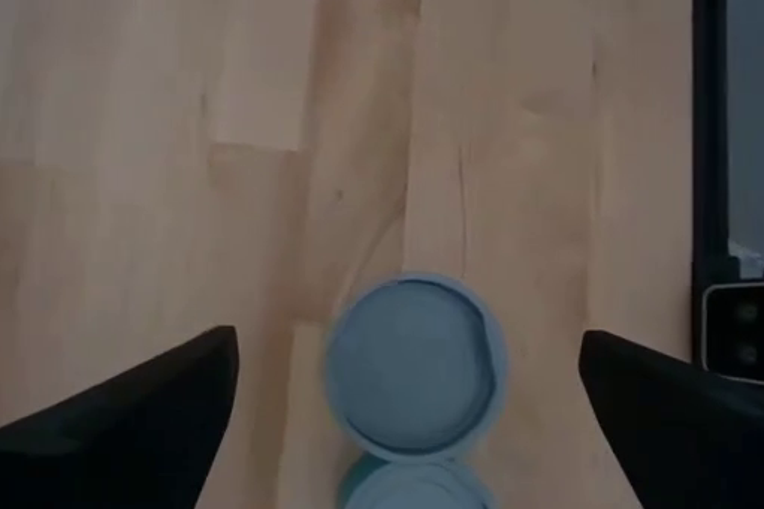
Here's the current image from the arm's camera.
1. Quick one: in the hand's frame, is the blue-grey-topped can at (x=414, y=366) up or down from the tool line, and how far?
It's 36 millimeters down in the gripper's frame.
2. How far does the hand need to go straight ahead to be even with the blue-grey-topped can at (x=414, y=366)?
I'd say 56 millimeters.
